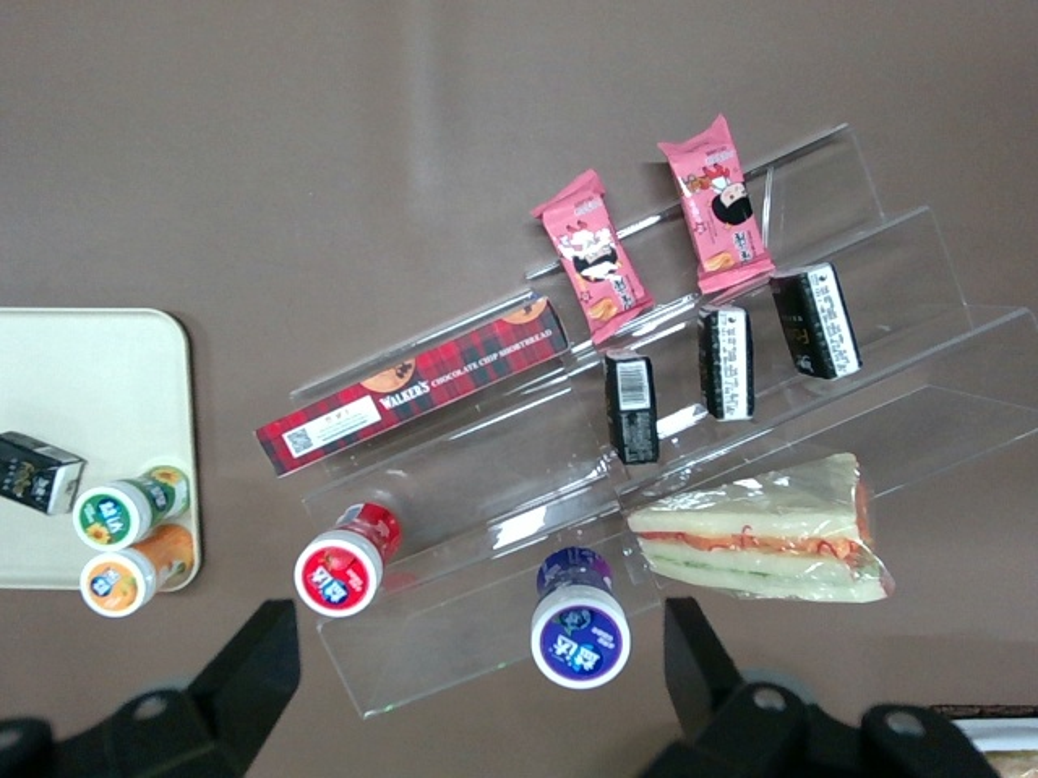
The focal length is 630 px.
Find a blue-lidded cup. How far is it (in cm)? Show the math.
Pixel: (578, 631)
Opposite edges: (534, 617), (623, 617)
Span in the image = 623 − 534 = 89 px
Physical span ≈ 4.9 cm
Distance = focal length × physical span / span in the image = 630 × 4.9 / 89 = 34.7 cm
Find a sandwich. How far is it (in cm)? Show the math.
Pixel: (784, 534)
Opposite edges: (742, 479), (771, 597)
Span in the image = √((771 − 742)² + (597 − 479)²) = 122 px
Physical span ≈ 7.0 cm
Distance = focal length × physical span / span in the image = 630 × 7.0 / 122 = 36.1 cm
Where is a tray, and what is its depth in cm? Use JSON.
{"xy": [94, 380], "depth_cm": 57.2}
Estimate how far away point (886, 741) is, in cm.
8.6
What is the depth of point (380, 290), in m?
0.556
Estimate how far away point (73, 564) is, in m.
0.596
